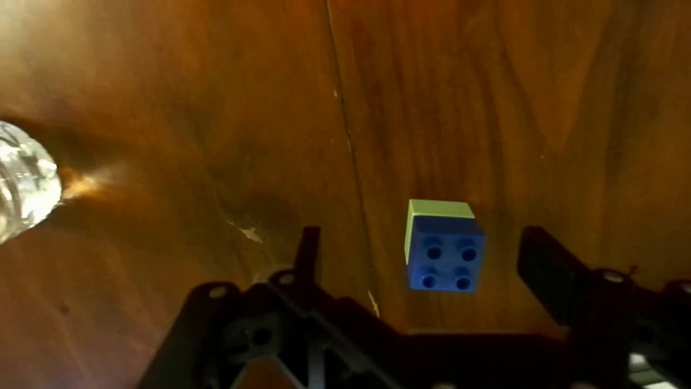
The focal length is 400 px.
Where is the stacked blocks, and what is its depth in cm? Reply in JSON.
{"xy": [446, 261], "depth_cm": 19.0}
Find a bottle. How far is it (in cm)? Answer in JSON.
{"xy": [27, 183], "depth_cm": 20.3}
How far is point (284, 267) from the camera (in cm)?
24.3
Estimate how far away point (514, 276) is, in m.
0.238
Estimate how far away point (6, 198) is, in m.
0.191
